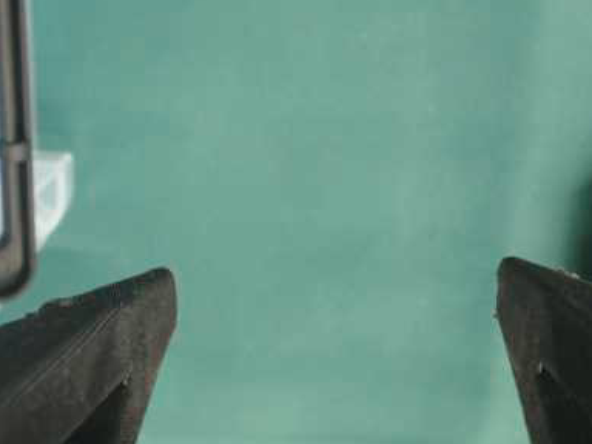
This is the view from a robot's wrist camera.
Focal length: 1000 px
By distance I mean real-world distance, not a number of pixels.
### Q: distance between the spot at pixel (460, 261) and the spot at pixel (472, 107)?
About 65 millimeters.

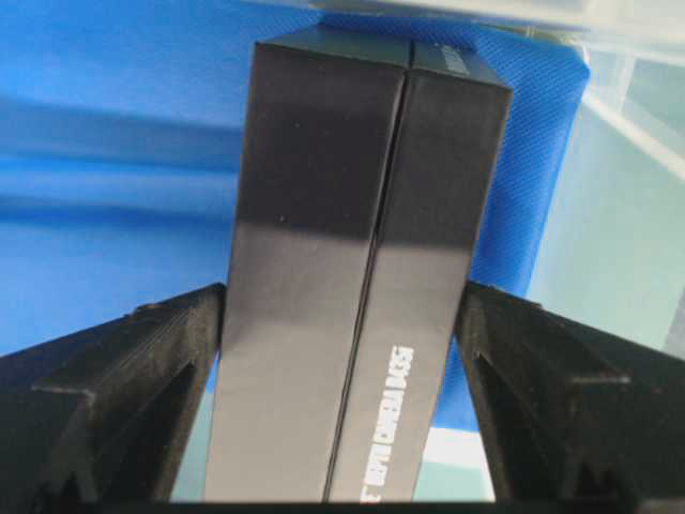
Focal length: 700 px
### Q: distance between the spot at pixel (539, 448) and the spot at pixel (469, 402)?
About 149 millimeters.

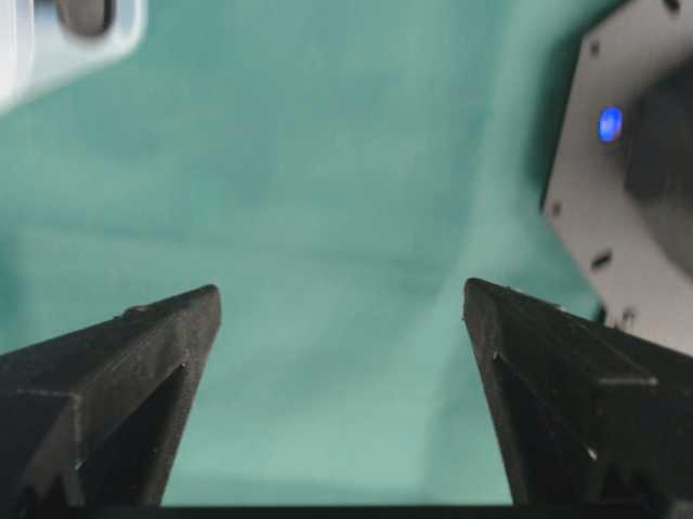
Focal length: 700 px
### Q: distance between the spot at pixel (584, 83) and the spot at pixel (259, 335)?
About 222 millimeters.

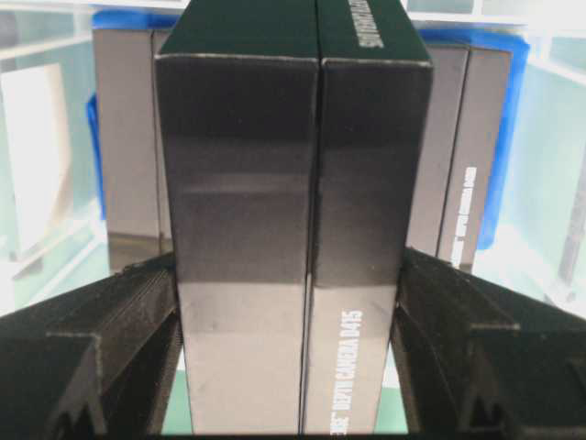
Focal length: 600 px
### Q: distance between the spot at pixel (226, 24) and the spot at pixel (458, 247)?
About 243 millimeters.

